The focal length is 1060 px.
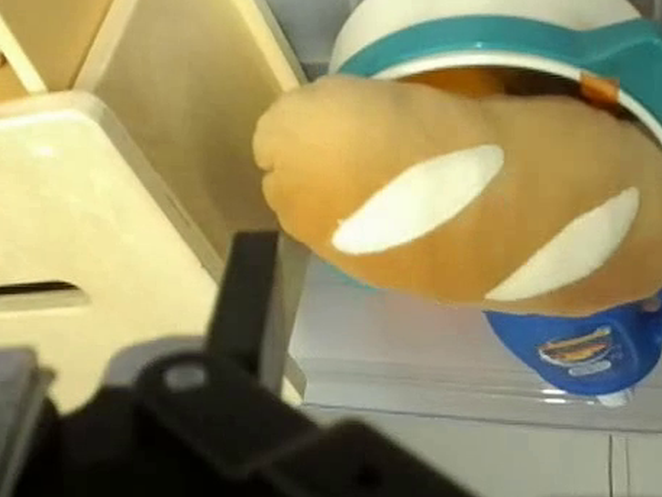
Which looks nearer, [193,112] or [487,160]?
[487,160]

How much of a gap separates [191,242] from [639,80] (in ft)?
0.46

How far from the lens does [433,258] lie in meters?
0.30

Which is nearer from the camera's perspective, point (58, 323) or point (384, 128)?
point (384, 128)

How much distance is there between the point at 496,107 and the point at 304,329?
0.28m

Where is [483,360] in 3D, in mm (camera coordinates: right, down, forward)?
(79, 57, 552)

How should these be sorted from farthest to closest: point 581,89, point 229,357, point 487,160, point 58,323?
1. point 58,323
2. point 581,89
3. point 487,160
4. point 229,357

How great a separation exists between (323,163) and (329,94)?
0.02 m

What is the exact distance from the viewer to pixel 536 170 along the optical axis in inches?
11.52

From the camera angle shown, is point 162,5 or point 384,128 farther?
point 162,5

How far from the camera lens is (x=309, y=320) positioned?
55.5 cm

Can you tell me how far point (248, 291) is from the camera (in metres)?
0.14

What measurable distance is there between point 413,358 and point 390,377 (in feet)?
0.08

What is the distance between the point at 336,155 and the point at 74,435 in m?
0.18

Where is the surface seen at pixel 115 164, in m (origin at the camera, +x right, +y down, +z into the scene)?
(-0.058, -0.023, 0.287)

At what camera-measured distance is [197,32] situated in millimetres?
342

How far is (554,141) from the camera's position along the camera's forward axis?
29.6cm

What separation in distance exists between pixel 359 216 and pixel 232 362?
0.17 metres

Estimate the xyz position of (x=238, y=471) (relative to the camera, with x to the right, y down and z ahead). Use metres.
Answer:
(-0.008, 0.020, 0.098)

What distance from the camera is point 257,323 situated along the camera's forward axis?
130 millimetres

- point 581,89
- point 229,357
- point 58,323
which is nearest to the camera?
point 229,357

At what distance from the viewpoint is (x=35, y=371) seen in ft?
0.38

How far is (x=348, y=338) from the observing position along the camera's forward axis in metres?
0.56
